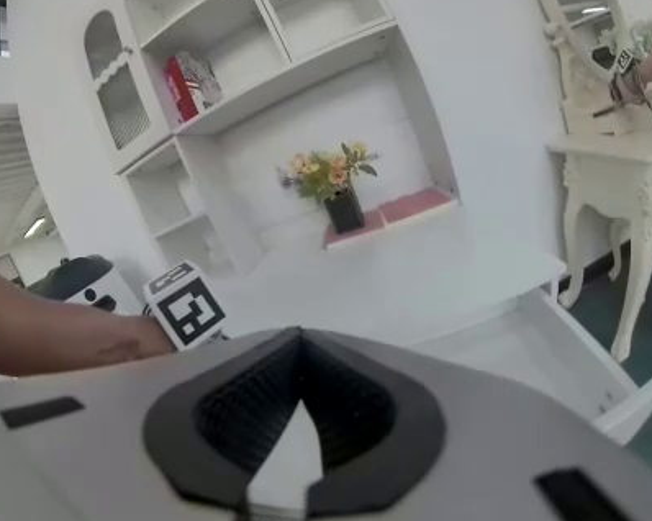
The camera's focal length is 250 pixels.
What distance separates the white desk near [410, 280] from the camera? Measure in cm.
Around 47.0 cm.
So how far away from us is the black pot in this picture? Measure in cm.
It's about 70.7 cm away.
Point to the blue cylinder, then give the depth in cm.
There isn't a blue cylinder in this view.
